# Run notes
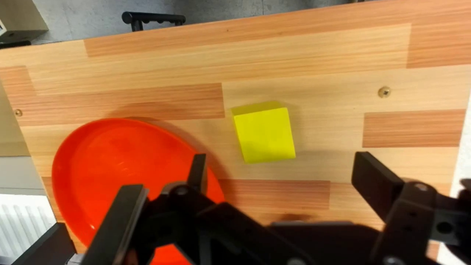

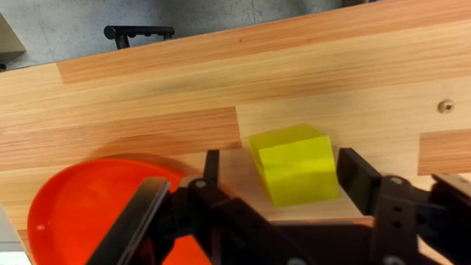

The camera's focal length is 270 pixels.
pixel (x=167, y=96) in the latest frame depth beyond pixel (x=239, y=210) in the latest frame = 86 mm
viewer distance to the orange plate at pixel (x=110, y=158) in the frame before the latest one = 270 mm
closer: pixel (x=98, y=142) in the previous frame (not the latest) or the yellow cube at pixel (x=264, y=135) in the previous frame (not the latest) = the yellow cube at pixel (x=264, y=135) in the previous frame (not the latest)
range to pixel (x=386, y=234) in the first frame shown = 79 mm
